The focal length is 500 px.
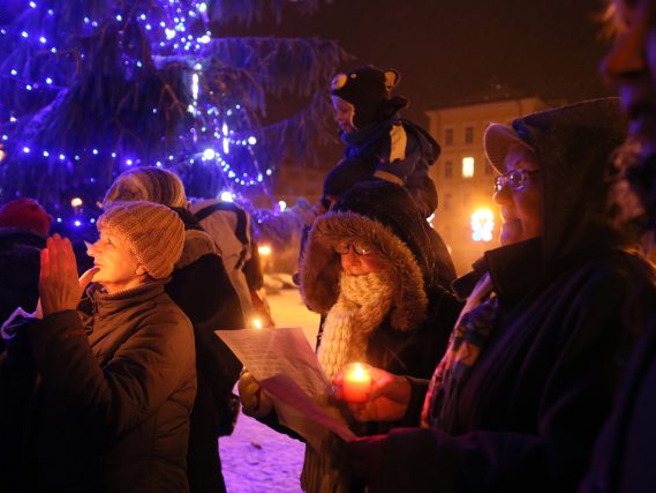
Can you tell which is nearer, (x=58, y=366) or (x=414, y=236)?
(x=58, y=366)

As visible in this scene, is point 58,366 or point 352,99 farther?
point 352,99

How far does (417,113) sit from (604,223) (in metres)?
46.1

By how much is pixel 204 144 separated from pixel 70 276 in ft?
22.5

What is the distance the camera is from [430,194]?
15.3ft

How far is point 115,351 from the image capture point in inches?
90.5

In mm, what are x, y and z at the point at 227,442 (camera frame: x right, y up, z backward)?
(-1139, -2225, -5667)

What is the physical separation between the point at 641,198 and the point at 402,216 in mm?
1729

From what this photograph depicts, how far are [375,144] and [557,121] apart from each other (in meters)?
2.76

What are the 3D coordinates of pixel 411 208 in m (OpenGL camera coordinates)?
(0.47, 0.22, -2.84)

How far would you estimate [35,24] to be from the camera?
7.30 metres

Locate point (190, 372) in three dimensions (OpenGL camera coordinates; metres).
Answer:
(-0.69, -0.63, -2.49)

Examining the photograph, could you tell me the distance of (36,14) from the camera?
728 cm

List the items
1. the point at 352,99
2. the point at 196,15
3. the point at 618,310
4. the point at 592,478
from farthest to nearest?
the point at 196,15 → the point at 352,99 → the point at 618,310 → the point at 592,478

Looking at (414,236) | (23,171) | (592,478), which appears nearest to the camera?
(592,478)

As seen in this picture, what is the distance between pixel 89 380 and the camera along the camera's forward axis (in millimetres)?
1990

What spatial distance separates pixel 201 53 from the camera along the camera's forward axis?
889 cm

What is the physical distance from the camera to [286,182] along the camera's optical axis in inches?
2828

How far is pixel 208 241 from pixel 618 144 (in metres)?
2.23

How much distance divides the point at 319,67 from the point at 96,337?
7.99 metres

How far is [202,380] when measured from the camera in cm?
283

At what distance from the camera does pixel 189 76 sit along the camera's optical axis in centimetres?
760
